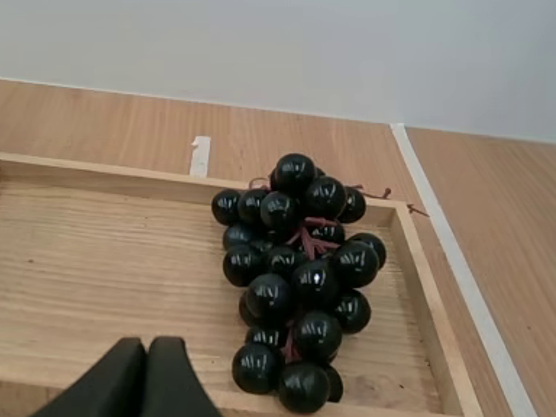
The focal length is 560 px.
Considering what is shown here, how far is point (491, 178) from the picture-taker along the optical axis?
0.451 metres

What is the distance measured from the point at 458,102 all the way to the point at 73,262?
1.150 feet

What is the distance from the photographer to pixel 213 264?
0.308 m

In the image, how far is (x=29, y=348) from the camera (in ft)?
0.792

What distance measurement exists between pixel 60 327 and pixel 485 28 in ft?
1.264

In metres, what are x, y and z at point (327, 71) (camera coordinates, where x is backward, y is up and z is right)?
(-0.469, 0.113, 0.040)

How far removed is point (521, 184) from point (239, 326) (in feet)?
0.922

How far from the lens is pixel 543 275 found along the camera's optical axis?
14.26 inches

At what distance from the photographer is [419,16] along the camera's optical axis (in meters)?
0.447

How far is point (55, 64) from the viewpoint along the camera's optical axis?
1.481ft

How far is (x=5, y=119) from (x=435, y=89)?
1.139 ft

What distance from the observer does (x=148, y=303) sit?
10.84 inches

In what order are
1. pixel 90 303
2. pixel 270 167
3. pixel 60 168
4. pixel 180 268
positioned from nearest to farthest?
pixel 90 303 < pixel 180 268 < pixel 60 168 < pixel 270 167

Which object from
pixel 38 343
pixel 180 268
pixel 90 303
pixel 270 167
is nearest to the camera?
pixel 38 343

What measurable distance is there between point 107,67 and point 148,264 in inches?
9.00

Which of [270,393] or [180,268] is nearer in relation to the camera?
[270,393]

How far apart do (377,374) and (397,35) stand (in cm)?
28.8

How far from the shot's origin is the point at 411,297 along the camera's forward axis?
31.0cm

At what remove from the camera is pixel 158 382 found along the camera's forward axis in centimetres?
9.4

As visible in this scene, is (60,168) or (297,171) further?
(60,168)

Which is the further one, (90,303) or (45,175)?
(45,175)

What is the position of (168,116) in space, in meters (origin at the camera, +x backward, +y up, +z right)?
(-0.450, 0.075, -0.089)

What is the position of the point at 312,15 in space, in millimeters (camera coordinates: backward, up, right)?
(-441, 150, 26)
